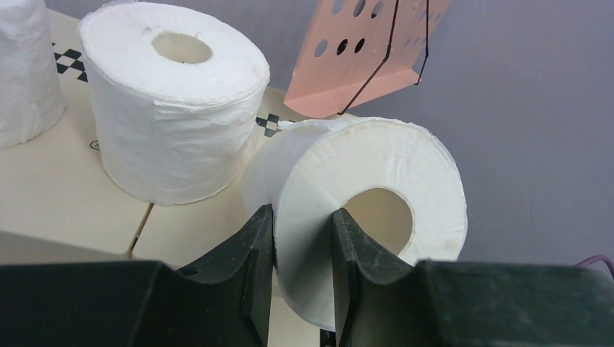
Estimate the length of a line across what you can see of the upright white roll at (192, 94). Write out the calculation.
True size ≈ 11.4 cm
Edge pixels: (93, 112), (268, 81)
Apparent size = √((268 − 93)² + (112 − 81)²) = 178 px
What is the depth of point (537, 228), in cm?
63.8
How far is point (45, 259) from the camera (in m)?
0.208
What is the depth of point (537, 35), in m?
0.547
